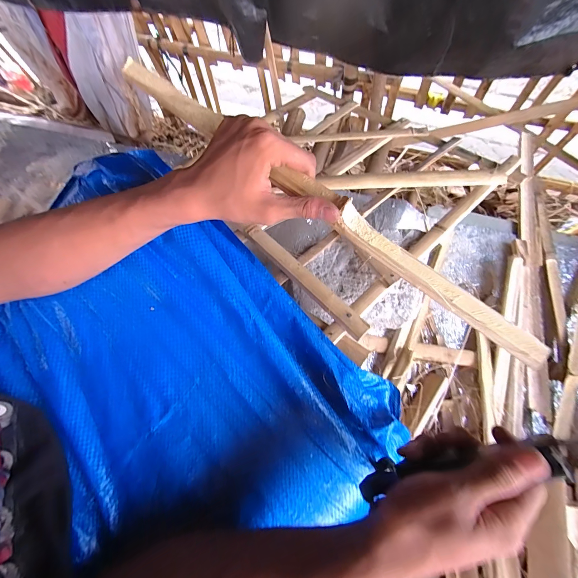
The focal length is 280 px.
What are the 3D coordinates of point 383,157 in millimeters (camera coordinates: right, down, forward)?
(214, -298, 635)

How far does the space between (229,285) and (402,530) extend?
9.74 inches

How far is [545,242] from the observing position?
22.00 inches

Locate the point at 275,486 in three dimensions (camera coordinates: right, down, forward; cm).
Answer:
(-1.4, 20.8, 29.5)

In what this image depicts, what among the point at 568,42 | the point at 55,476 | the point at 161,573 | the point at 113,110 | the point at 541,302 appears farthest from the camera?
the point at 113,110

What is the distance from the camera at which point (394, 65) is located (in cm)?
69.6

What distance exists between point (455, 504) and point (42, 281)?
1.327 ft

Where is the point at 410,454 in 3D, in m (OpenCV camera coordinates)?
(0.108, 0.148, 0.249)

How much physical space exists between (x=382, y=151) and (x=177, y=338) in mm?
581

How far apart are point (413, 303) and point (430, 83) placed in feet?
2.993

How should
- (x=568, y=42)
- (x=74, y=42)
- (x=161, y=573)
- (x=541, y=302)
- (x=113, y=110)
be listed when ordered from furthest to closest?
(x=113, y=110), (x=74, y=42), (x=568, y=42), (x=541, y=302), (x=161, y=573)

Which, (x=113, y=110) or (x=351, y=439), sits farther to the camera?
(x=113, y=110)

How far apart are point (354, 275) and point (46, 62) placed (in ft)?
4.886

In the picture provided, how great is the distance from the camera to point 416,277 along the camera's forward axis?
240 mm

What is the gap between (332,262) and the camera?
443mm

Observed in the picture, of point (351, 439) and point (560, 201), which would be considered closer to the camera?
point (351, 439)

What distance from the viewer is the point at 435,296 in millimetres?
235

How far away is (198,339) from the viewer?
0.315 meters

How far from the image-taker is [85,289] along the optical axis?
32.5 centimetres

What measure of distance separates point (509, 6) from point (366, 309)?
65.9 cm

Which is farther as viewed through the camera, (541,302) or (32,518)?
(541,302)

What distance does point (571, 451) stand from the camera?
44.4cm

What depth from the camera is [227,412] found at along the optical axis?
30.5cm
